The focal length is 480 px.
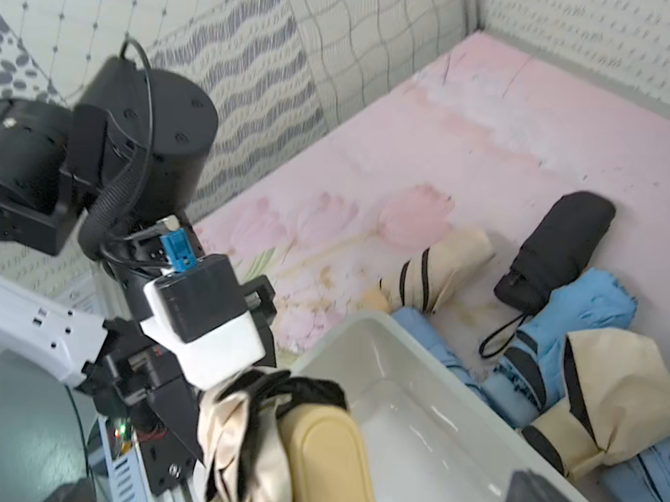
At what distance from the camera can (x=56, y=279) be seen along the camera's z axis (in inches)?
30.73

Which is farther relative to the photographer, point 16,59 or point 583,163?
point 583,163

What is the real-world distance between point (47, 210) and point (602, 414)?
1.435ft

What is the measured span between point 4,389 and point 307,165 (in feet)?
1.887

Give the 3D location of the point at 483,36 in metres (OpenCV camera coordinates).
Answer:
(0.263, -0.361, 0.879)

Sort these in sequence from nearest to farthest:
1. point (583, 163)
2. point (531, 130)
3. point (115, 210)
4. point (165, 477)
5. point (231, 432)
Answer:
point (231, 432) → point (115, 210) → point (165, 477) → point (583, 163) → point (531, 130)

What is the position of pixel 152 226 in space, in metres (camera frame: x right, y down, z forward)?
(-0.111, -0.014, 0.283)

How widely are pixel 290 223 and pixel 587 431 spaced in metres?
0.459

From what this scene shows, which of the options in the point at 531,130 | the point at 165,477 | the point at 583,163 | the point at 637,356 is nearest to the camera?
the point at 637,356

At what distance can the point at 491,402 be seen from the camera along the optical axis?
0.497 m

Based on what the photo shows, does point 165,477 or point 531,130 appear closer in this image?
point 165,477

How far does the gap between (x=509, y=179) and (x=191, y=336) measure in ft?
1.928

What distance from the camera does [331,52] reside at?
2.668 ft

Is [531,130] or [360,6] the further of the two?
[360,6]

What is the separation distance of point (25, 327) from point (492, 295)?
1.668 ft

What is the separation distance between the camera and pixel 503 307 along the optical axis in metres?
0.578

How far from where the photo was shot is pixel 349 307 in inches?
24.85

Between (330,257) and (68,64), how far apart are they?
0.431 m

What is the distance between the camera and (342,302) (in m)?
0.639

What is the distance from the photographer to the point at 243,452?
159 mm

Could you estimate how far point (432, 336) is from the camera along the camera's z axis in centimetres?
53.9

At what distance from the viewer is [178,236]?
255mm

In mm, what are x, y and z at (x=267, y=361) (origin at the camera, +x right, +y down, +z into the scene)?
(-32, 48, 225)
